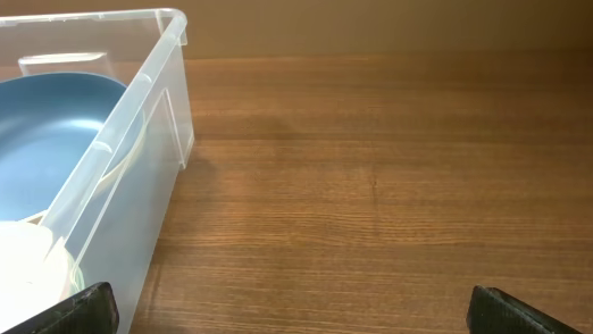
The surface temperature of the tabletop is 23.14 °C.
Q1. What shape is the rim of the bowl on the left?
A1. Round

Q2. What depth would a depth sensor at the camera report for the surface at (x=159, y=245) (millimetres)?
A2. Approx. 312 millimetres.

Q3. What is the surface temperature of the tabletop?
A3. 23.14 °C

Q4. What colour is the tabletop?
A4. The tabletop is brown.

Q5. Figure out whether the surface at (x=390, y=59) or the surface at (x=160, y=99) is nearer the camera.
A5. The surface at (x=160, y=99).

Q6. Would you say the blue bowl at (x=21, y=150) sits under 140 millimetres away from the camera? Reply YES or NO.
A6. NO.

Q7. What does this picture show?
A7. A clear plastic bin holding a blue bowl and a white item stands on the left of a brown wood-grain table, with two dark gripper tips at the bottom edge.

